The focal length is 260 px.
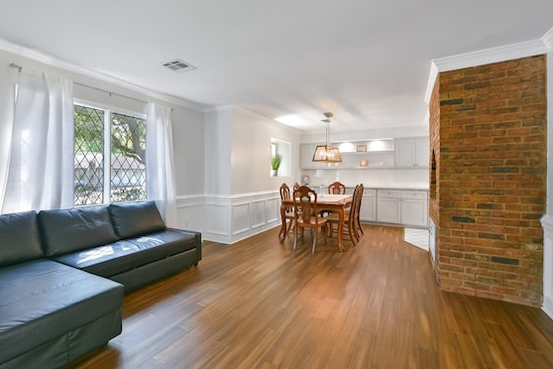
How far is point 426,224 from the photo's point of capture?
5.93m

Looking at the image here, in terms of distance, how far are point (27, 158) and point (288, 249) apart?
11.6 feet

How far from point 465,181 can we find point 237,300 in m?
2.67

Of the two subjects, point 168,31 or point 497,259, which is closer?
point 168,31

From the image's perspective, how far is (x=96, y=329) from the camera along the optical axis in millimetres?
1774

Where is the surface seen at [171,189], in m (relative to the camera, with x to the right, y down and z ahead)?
(-1.64, 0.08, 3.96)

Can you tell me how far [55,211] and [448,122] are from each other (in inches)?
170

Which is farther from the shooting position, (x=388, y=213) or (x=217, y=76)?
(x=388, y=213)

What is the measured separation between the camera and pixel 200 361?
1745 millimetres

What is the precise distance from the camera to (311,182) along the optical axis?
762cm

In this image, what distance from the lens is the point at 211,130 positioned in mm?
4842

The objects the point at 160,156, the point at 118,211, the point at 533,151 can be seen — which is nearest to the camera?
the point at 533,151

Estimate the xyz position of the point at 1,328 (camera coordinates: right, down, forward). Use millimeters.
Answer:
(-1485, 775, 1360)

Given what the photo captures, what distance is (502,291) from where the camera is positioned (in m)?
2.67

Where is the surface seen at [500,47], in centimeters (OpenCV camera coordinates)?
(217, -133, 252)

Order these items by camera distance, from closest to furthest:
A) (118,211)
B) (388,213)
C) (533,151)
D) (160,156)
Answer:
(533,151) → (118,211) → (160,156) → (388,213)

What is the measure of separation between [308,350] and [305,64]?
272 centimetres

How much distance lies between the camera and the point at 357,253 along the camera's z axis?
4.22 meters

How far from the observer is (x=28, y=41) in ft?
7.57

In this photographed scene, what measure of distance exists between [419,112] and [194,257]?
4.92 m

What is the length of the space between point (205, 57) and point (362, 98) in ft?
8.62

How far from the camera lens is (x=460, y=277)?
2.83 metres
